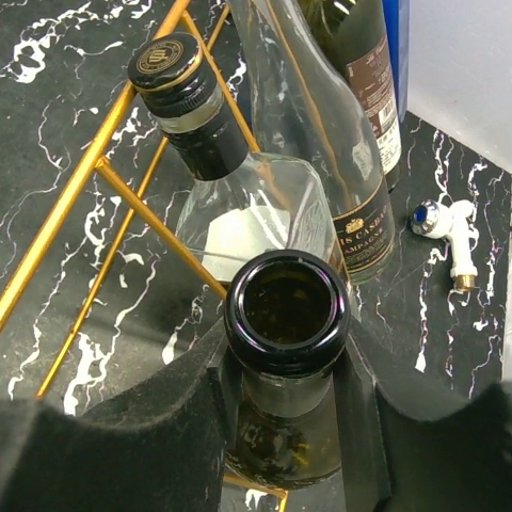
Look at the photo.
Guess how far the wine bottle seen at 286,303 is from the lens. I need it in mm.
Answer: 130 millimeters
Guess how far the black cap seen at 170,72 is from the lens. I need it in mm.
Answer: 160 millimeters
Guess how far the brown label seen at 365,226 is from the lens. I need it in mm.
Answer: 337 millimeters
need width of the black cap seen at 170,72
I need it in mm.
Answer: 26 millimeters
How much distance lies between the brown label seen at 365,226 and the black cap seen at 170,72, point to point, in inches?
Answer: 8.1 inches
